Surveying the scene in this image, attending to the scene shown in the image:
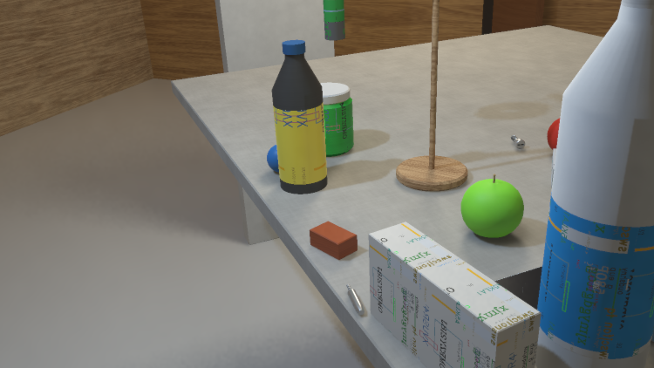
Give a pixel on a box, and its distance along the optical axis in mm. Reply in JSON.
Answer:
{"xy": [454, 319], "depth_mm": 467}

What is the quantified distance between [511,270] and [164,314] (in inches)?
62.83

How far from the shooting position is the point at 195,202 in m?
2.784

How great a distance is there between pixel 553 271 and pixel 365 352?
200mm

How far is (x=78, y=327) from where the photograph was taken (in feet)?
6.512

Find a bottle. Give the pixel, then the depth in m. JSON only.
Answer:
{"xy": [299, 123], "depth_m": 0.805}

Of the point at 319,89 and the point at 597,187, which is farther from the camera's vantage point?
the point at 319,89

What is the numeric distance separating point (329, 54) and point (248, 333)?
102.9 centimetres

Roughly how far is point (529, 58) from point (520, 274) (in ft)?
3.179

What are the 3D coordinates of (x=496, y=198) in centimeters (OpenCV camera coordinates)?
(18.9, 1.6, 68.0)

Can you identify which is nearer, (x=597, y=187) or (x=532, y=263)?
(x=597, y=187)

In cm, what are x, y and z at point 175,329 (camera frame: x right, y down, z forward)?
(-48.3, 46.4, 195.0)

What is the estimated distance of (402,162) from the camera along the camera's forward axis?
89.7cm

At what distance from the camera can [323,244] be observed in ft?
2.296

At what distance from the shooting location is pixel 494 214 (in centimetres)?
67.8

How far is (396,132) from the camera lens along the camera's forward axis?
1.051 metres

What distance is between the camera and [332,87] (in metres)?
0.962

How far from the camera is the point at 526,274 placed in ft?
2.063

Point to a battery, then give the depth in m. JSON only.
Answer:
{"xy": [334, 18], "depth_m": 0.765}

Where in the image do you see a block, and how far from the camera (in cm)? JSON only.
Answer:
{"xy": [333, 240], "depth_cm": 68.5}
